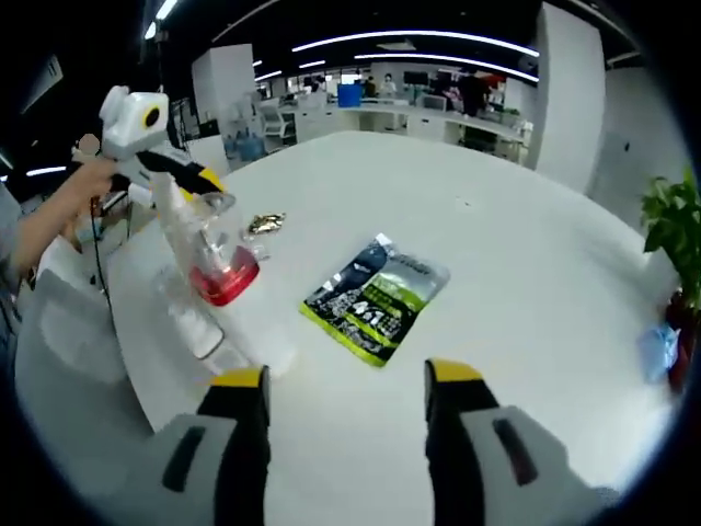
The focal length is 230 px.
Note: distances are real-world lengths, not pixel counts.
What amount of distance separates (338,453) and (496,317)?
0.708 feet

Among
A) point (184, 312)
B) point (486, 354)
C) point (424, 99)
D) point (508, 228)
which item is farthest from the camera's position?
point (424, 99)

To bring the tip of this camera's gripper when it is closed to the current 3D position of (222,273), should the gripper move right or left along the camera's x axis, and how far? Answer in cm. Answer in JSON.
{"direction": "left", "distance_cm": 7.7}

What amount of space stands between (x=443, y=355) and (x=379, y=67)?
18.405 feet

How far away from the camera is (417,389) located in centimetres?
17.4

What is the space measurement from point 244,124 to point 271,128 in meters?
0.81

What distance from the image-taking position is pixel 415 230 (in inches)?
13.73

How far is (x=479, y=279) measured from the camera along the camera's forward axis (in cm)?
26.3

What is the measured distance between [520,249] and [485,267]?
103 mm

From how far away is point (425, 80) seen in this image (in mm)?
3500

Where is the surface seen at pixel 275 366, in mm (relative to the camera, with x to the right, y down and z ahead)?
(-59, 85, 167)

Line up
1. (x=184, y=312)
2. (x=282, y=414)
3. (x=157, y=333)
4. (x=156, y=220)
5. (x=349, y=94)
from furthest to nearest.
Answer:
(x=349, y=94) → (x=156, y=220) → (x=157, y=333) → (x=282, y=414) → (x=184, y=312)

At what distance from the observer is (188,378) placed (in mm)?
179

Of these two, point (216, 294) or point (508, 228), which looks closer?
point (216, 294)

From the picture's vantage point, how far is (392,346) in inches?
8.18

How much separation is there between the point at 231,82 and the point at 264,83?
5.138 feet

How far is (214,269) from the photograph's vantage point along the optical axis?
10.5cm

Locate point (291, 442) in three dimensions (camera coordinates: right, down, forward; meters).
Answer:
(-0.047, 0.150, 0.143)

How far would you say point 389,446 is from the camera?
13.8cm

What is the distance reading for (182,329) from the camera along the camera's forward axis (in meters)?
0.11

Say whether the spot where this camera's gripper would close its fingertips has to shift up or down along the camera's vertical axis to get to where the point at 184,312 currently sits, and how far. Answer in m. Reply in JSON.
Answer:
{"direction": "up", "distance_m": 0.026}

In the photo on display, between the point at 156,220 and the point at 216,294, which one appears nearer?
the point at 216,294

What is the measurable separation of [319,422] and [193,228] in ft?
0.56

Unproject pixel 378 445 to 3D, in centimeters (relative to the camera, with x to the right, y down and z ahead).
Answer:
(2.4, 14.7, 14.0)

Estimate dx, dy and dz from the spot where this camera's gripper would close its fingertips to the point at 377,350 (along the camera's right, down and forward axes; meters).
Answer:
(0.016, 0.029, 0.079)

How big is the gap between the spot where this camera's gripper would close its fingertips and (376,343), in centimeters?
8.9

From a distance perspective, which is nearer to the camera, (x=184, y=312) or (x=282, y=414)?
(x=184, y=312)
